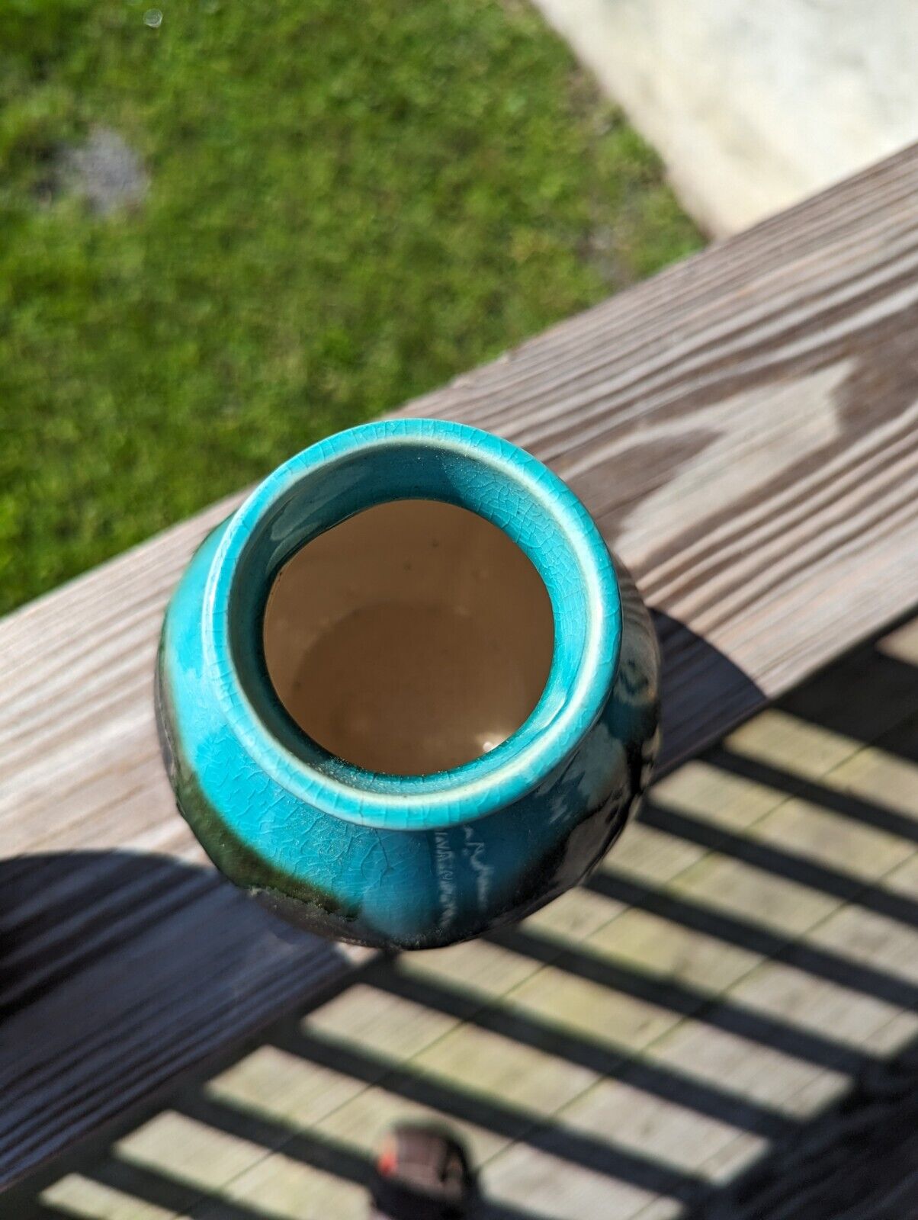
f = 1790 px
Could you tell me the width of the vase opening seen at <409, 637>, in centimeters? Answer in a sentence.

Width-wise, the vase opening seen at <409, 637> comes in at 7 cm.

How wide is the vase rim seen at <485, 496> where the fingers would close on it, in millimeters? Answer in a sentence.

The true width of the vase rim seen at <485, 496> is 82 mm.

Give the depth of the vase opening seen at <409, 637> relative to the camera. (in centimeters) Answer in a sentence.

The vase opening seen at <409, 637> has a depth from the camera of 45 cm.

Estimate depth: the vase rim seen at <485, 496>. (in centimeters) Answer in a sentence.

In camera coordinates, the vase rim seen at <485, 496> has a depth of 37 cm.

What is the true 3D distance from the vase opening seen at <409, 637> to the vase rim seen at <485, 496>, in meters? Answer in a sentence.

The segment joining the vase opening seen at <409, 637> and the vase rim seen at <485, 496> has a length of 0.08 m.

